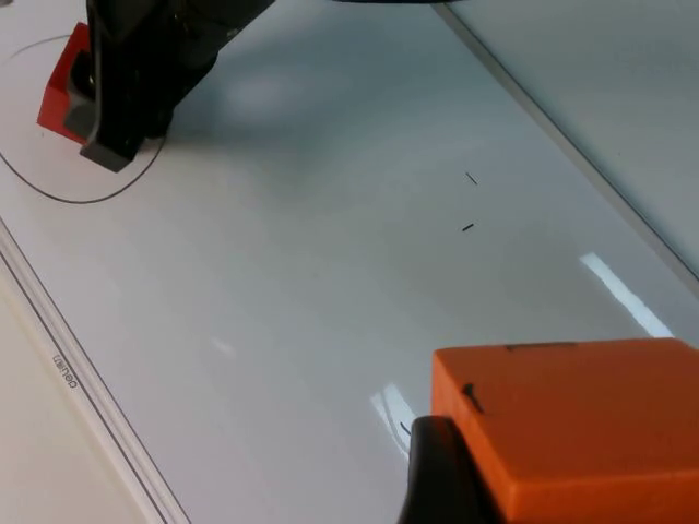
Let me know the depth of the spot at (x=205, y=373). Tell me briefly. Maybe 392 mm.
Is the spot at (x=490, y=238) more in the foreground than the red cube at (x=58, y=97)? no
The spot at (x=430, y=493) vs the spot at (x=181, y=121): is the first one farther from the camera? no
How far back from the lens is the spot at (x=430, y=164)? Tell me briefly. Somewhere near 486 mm.
